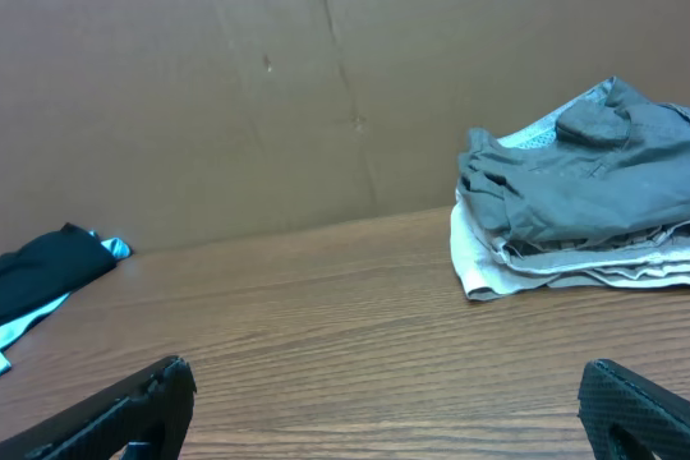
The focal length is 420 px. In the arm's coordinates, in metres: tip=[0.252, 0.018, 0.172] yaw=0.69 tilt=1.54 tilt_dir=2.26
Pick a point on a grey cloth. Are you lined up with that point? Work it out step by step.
Grey cloth: pixel (649, 165)
Where the gripper would land if it went straight down: below the image
Error right in the image ≈ 0.244 m
Error up in the image ≈ 0.324 m
Image right, in the arm's axes = (cos(yaw), sin(yaw)) = (cos(0.69), sin(0.69)) = (0.771, 0.637)
Image up, in the arm's axes = (-sin(yaw), cos(yaw)) = (-0.637, 0.771)
Move = error right × image right + error up × image up = 0.244 × (0.771, 0.637) + 0.324 × (-0.637, 0.771) = (-0.018, 0.405) m
Target = tip + move = (0.252, 0.018) + (-0.018, 0.405) = (0.234, 0.423) m
Distance to move = √((-0.018)² + 0.405²) = 0.405 m
Lined up (within 0.02 m)? 0.405 ≥ 0.02, so no
